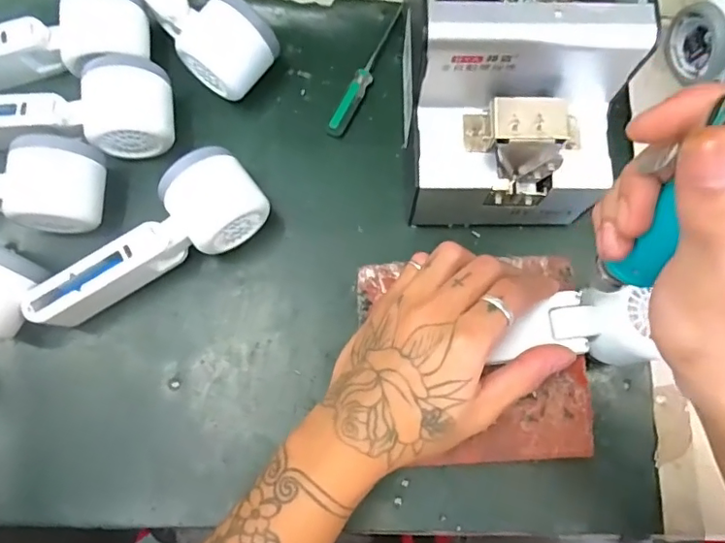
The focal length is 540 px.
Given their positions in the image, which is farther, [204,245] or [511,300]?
[204,245]

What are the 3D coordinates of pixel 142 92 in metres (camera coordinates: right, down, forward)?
(-0.154, -0.126, 0.391)

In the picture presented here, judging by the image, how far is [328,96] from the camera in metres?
0.436

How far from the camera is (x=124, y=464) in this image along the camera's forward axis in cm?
38.1

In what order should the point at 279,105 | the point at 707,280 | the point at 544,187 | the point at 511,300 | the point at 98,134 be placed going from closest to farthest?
1. the point at 707,280
2. the point at 511,300
3. the point at 544,187
4. the point at 98,134
5. the point at 279,105

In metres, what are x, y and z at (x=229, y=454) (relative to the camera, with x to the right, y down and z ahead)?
(-0.091, 0.126, 0.377)

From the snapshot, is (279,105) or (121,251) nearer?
(121,251)

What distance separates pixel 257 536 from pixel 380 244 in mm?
212

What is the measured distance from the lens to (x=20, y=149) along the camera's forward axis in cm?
36.6

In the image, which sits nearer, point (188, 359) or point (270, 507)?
point (270, 507)

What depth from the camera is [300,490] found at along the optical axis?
293mm

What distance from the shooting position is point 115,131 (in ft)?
1.270

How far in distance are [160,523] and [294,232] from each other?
8.64 inches

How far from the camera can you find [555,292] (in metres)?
0.333

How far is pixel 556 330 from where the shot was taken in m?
0.335

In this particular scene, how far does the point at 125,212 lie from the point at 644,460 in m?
0.420

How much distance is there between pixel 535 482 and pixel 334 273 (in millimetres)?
205

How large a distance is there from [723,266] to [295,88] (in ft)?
1.132

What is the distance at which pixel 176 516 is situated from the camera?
0.368 m

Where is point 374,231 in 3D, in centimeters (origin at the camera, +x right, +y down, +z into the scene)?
(0.9, -3.0, 40.9)

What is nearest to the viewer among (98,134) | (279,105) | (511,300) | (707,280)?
(707,280)

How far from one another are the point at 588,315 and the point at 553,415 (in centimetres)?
6.8

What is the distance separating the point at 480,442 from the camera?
0.335m
